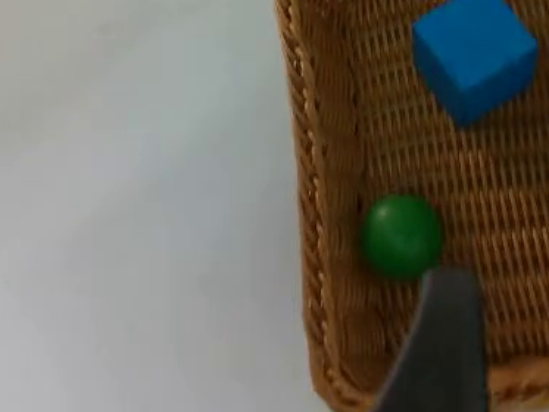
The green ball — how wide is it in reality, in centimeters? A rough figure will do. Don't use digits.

four centimetres

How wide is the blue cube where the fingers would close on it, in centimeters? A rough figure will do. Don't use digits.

six centimetres

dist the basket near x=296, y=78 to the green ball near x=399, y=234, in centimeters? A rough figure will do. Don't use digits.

ten centimetres

